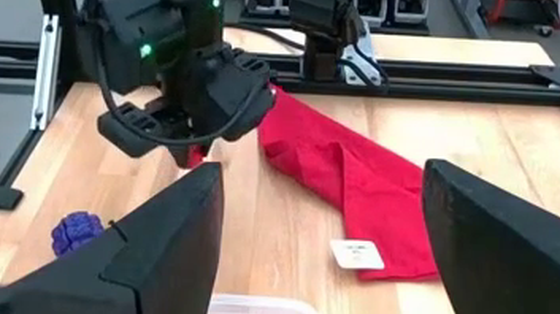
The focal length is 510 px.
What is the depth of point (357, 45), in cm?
76.7
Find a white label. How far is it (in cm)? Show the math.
Position in the image: (356, 252)
Endpoints: (333, 254), (379, 254)
Apparent span = 379 - 333 = 46 px
Actual span: about 4.8 cm
Distance = focal length * actual span / apparent span = 510 * 4.8 / 46 = 53.2 cm
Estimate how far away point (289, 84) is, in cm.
73.7
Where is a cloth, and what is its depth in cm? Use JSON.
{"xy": [356, 173], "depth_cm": 58.1}
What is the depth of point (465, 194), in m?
0.086
